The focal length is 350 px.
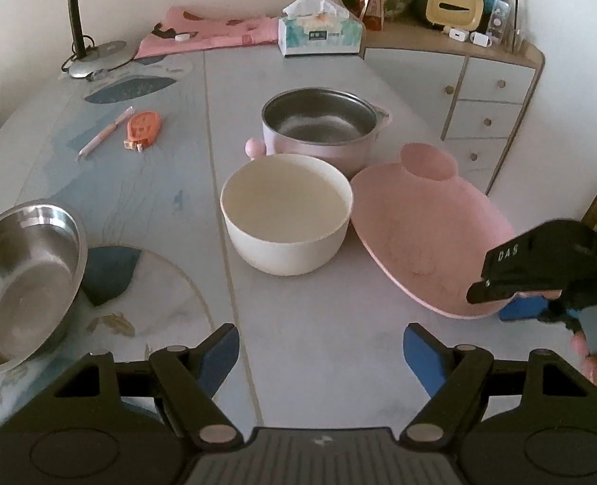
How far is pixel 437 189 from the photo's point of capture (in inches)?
14.63

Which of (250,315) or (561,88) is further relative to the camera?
(561,88)

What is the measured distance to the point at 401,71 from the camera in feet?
2.457

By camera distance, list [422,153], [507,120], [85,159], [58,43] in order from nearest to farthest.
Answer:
1. [422,153]
2. [85,159]
3. [58,43]
4. [507,120]

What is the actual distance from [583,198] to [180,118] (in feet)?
3.427

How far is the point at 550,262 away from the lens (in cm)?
16.4

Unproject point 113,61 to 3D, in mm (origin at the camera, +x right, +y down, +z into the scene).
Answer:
(-434, -413, 655)

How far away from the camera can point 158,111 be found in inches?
20.08

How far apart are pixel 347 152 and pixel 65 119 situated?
1.730ft

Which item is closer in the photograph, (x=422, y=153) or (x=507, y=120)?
(x=422, y=153)

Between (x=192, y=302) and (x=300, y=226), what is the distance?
11.8cm

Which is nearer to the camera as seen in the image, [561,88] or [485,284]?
[485,284]

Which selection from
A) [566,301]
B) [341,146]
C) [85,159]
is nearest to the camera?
[566,301]

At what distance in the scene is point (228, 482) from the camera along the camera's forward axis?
46 mm

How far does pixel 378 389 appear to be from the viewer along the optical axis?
24.8 centimetres

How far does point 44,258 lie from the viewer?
0.311 metres

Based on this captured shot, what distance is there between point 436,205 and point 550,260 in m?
0.207

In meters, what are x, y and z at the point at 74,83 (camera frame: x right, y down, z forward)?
(-0.515, -0.359, 0.623)

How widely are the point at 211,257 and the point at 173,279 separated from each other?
4.2 cm

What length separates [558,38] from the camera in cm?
69.1

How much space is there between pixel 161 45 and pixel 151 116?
15.08 inches

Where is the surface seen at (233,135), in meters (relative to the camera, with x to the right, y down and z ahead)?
(-0.089, -0.143, 0.457)

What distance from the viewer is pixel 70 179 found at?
1.313 ft
